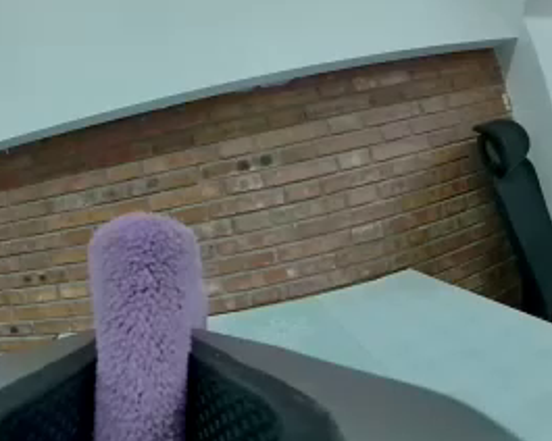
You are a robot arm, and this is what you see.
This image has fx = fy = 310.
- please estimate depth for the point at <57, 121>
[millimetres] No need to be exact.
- Around 688 millimetres
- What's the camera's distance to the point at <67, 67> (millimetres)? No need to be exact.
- Around 680 millimetres
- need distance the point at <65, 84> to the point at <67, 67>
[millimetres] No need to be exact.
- Around 53 millimetres
